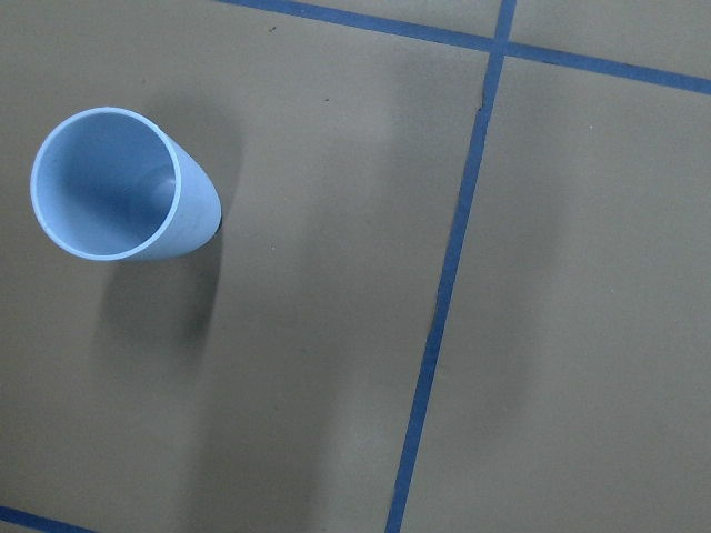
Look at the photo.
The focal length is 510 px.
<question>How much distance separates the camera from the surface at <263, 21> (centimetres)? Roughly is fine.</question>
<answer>Approximately 37 cm.</answer>
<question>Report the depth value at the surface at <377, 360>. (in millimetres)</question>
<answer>The surface at <377, 360> sits about 353 mm away.</answer>
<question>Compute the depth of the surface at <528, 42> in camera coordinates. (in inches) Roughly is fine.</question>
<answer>Looks like 14 in.</answer>
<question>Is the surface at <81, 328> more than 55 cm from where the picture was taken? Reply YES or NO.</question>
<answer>NO</answer>
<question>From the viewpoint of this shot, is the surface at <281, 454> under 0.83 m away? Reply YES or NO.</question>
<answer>YES</answer>
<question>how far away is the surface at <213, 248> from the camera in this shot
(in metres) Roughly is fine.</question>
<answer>Around 0.36 m.</answer>
